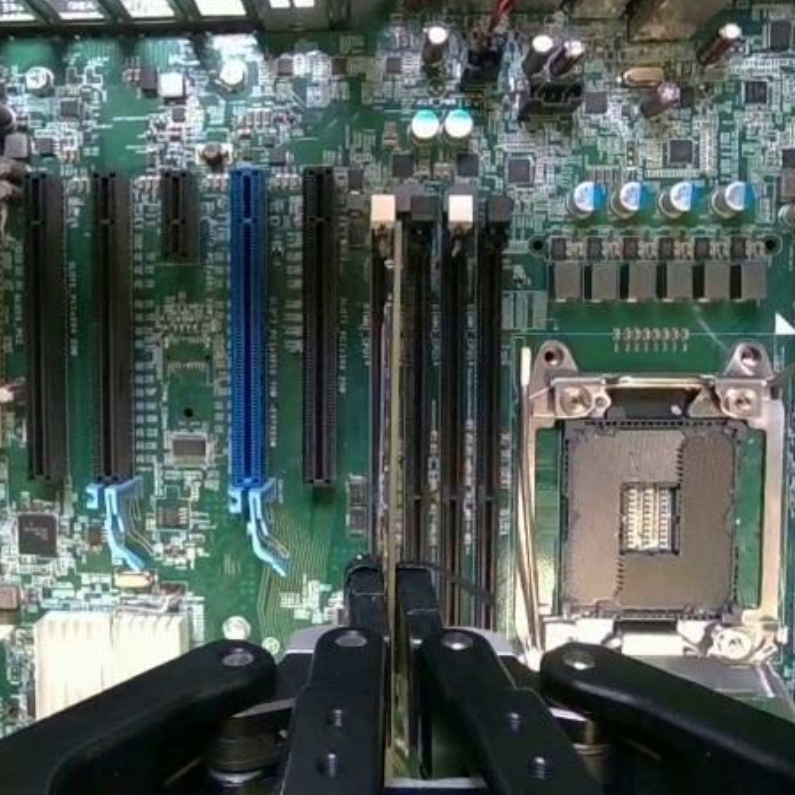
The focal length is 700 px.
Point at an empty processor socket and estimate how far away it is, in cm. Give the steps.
Location: (647, 514)
Endpoints: (651, 612), (653, 419)
Size in the image = √((653 − 651)² + (612 − 419)²) = 193 px
Real size ≈ 5.6 cm
Depth = focal length × real size / size in the image = 700 × 5.6 / 193 = 20.3 cm
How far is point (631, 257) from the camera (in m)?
0.199
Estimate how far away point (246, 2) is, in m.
0.186
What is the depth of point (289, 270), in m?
0.205
